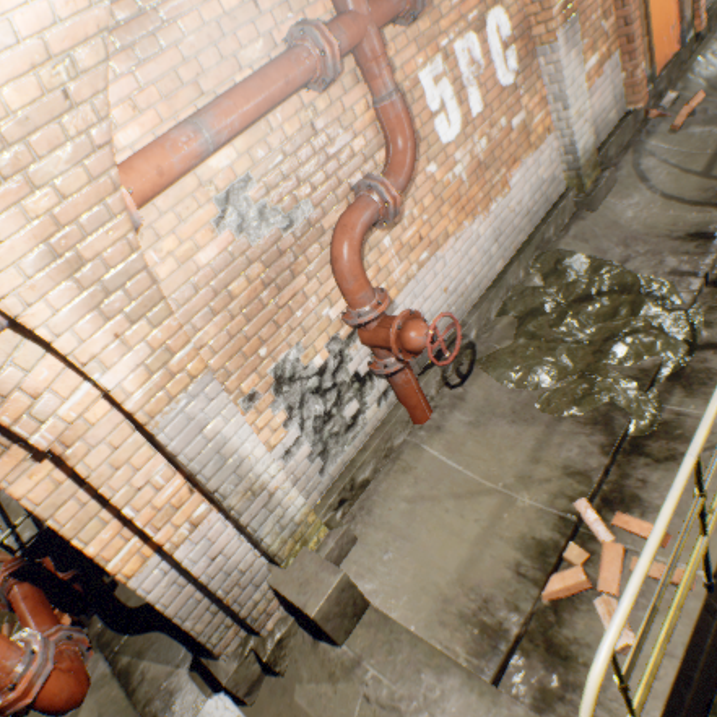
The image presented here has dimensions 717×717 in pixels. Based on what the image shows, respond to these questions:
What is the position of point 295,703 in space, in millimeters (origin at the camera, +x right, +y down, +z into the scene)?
(-448, 2375, 3488)

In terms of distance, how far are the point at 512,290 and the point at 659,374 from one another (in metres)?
1.50

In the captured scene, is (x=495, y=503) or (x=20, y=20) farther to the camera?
(x=495, y=503)

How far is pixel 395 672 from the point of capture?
3.19 meters

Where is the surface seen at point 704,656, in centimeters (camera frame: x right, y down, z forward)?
(186, 162, 294)

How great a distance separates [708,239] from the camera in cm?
531

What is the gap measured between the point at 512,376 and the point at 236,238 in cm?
272

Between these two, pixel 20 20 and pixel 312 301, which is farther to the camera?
pixel 312 301

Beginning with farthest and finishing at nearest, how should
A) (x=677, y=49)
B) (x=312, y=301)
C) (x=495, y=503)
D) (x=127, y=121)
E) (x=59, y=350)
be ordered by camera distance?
(x=677, y=49) → (x=495, y=503) → (x=312, y=301) → (x=127, y=121) → (x=59, y=350)

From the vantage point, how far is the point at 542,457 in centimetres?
414

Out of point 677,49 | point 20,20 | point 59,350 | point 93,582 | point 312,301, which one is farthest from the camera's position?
point 677,49

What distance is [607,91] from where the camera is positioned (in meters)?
6.38

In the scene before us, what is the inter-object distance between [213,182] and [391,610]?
303 centimetres

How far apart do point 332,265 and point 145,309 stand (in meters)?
1.48

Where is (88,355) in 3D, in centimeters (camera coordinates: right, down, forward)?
(-129, -1, 238)

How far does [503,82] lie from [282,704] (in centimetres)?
542

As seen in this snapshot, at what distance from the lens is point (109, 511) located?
285 cm

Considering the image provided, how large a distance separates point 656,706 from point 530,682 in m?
0.63

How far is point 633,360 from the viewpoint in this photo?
4.51 m

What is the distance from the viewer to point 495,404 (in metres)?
4.56

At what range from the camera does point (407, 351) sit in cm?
377

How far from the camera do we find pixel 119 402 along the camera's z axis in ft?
8.32
